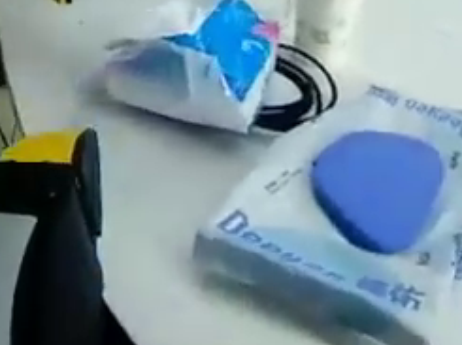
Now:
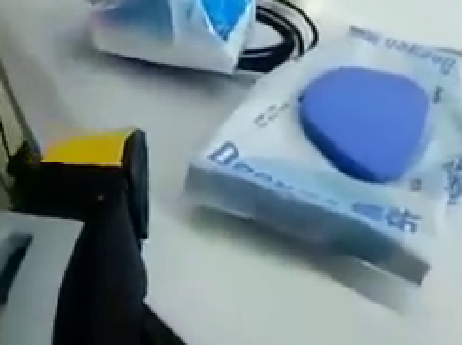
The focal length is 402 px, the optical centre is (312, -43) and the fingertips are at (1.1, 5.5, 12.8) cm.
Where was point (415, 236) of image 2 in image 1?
[417, 313]
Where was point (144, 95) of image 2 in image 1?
[157, 147]
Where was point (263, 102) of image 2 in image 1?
[275, 168]
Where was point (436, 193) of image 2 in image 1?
[443, 267]
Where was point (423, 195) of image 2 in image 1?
[430, 269]
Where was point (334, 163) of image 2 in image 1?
[344, 233]
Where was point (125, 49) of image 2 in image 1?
[139, 101]
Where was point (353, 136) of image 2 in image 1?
[364, 205]
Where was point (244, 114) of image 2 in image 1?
[256, 179]
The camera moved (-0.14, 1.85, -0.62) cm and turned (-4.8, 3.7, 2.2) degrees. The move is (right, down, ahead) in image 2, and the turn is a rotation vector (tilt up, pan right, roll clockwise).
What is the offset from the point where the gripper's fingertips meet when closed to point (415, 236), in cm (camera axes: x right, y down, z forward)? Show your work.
Match in image 1: (417, 313)
Lens distortion: too large to triangulate
Depth by eye ≈ 12.4 cm
Right of the camera ≈ 4.0 cm
Down from the camera ≈ 10.8 cm
From the fingertips = (right, down, depth) - fingertips = (4.0, 10.8, 12.4) - (1.1, 5.5, 12.8) = (2.9, 5.3, -0.4) cm
If I closed now, would that point be between the fingertips? no
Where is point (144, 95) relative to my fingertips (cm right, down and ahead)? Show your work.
Match in image 1: (157, 147)
Lens distortion: too large to triangulate
Depth by eye ≈ 22.5 cm
Right of the camera ≈ -10.6 cm
Down from the camera ≈ 8.7 cm
From the fingertips = (right, down, depth) - fingertips = (-10.6, 8.7, 22.5) - (1.1, 5.5, 12.8) = (-11.7, 3.2, 9.7) cm
If I closed now, would that point be between the fingertips? no
